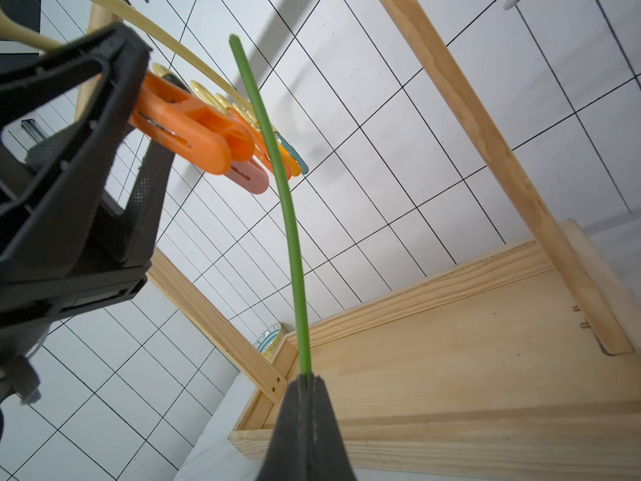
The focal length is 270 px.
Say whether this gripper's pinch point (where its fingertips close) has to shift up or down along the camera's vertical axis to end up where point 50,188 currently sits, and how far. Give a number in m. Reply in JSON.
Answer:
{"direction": "up", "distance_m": 0.066}

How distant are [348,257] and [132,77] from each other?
512mm

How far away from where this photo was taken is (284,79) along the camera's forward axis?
0.448m

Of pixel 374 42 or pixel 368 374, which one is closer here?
pixel 374 42

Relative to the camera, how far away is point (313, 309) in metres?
0.692

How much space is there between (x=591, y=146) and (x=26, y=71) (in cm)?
50.8

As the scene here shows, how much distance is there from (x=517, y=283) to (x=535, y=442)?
0.218 meters

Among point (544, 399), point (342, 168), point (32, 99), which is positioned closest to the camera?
point (32, 99)

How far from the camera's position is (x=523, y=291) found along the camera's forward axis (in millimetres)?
363

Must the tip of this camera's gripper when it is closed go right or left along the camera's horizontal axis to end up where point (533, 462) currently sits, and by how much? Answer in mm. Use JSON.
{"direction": "right", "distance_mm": 170}

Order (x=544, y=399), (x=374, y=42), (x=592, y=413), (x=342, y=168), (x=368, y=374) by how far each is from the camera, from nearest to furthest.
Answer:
(x=592, y=413)
(x=544, y=399)
(x=374, y=42)
(x=368, y=374)
(x=342, y=168)

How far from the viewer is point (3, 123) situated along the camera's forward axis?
2.95 inches

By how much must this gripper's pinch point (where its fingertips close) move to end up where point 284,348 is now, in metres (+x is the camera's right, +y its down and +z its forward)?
(-0.084, 0.189, 0.543)

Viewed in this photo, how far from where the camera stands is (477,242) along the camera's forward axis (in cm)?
46.7

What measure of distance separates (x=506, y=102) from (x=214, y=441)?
2.724ft

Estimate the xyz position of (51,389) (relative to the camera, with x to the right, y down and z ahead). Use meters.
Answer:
(-0.626, 0.322, 0.585)

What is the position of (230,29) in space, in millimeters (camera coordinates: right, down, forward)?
(-150, -327, 440)

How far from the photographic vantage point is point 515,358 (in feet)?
1.008

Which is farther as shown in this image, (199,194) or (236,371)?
(236,371)

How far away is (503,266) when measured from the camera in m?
0.381

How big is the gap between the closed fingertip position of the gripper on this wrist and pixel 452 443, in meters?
0.225

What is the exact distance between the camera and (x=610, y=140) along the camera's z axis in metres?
0.343

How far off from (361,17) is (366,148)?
0.546 ft

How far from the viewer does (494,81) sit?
0.360m

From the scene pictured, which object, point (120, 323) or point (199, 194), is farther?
point (120, 323)

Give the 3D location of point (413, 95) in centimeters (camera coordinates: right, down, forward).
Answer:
(13.4, -19.6, 40.1)

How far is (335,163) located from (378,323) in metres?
0.290
